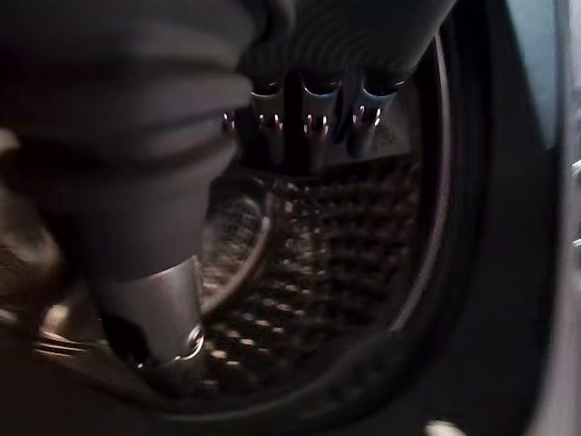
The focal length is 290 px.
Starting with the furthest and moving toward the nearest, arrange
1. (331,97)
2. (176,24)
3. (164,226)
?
(331,97) → (164,226) → (176,24)

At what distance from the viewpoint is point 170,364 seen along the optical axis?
8.8 cm

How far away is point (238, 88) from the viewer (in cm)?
6.0

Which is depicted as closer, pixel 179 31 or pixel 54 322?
pixel 179 31

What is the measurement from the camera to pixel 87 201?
54 millimetres

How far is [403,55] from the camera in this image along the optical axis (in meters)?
0.076

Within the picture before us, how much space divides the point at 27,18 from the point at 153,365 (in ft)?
0.278

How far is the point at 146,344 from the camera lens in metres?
0.082

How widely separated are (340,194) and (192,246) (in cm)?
12.3

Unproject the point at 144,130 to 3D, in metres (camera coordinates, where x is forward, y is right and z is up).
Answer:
(0.049, -0.022, 0.017)

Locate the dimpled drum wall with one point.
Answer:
[345,253]

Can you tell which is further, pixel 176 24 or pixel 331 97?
pixel 331 97

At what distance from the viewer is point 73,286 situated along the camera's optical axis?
5.39 inches

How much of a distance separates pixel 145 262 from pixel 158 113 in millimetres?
34

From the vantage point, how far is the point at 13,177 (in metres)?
0.054

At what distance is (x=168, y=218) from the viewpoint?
62 millimetres

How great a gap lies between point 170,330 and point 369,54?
91 millimetres

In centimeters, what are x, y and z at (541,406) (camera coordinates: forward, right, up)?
(12.6, 11.8, -7.8)
